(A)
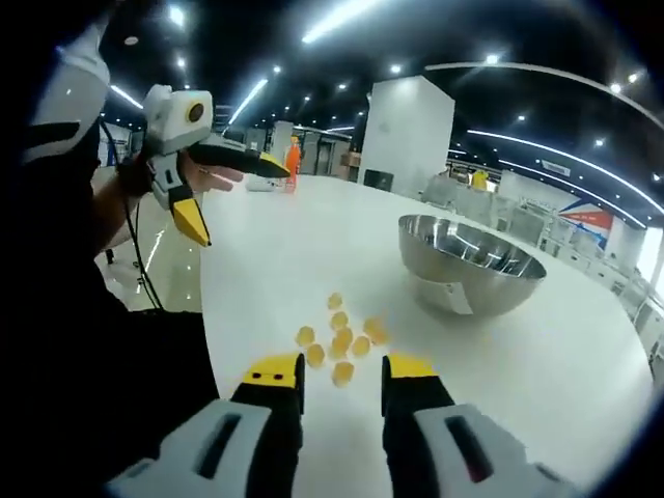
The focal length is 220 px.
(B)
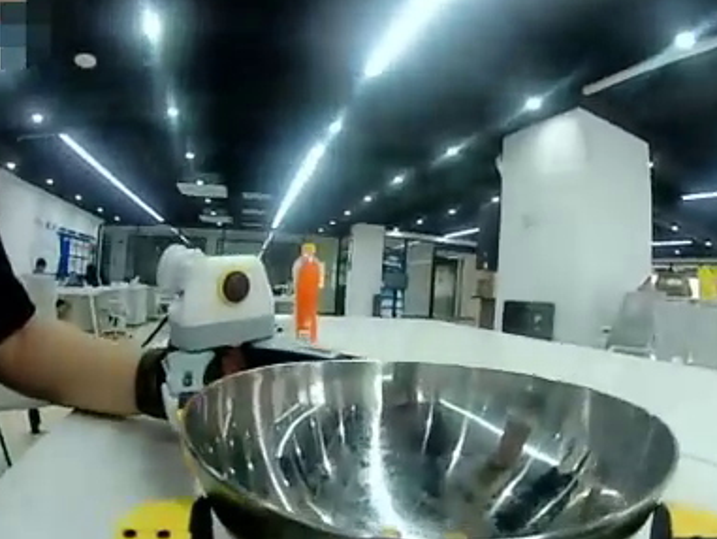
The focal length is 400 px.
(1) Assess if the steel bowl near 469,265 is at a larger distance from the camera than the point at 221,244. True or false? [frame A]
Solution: False
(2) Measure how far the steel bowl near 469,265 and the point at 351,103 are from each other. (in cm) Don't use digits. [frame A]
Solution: Five hundred forty-eight centimetres
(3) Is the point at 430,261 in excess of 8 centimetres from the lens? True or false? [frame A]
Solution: True
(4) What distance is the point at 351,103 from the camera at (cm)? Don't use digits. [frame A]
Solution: Four hundred thirty-six centimetres
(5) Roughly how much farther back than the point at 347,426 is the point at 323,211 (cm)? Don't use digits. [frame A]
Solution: Fifty-three centimetres
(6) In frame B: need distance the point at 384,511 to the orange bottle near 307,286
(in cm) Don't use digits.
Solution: Seventy-four centimetres
